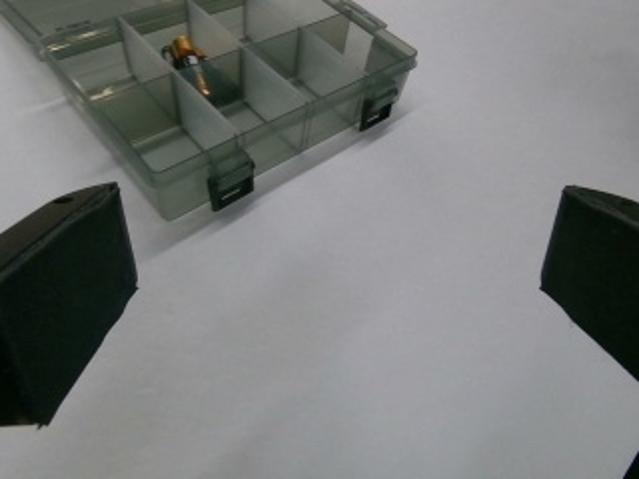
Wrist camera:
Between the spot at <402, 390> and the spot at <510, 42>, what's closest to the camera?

the spot at <402, 390>

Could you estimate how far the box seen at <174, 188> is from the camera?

21.0 cm

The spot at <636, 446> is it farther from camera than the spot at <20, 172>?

no

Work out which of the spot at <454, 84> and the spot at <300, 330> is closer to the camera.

the spot at <300, 330>

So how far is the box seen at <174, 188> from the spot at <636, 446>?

24.8 cm

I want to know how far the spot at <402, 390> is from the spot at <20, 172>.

23.1 cm

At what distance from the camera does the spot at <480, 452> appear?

18.8 cm

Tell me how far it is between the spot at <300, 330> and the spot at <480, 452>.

9.5 cm

